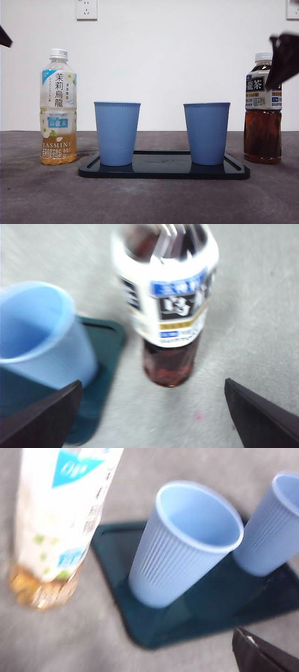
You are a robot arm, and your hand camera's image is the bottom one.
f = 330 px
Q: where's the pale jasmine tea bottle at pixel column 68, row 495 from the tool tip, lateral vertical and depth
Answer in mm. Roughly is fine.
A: 29 mm left, 37 mm up and 103 mm forward
